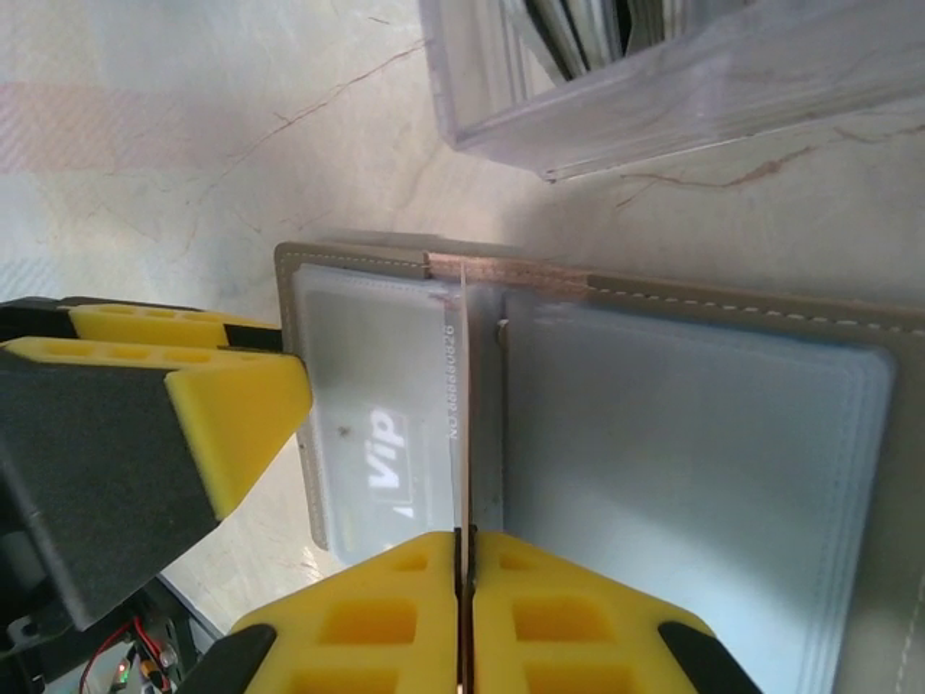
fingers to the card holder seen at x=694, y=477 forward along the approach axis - 0.012m.
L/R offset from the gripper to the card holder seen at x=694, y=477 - Right 0.040m.
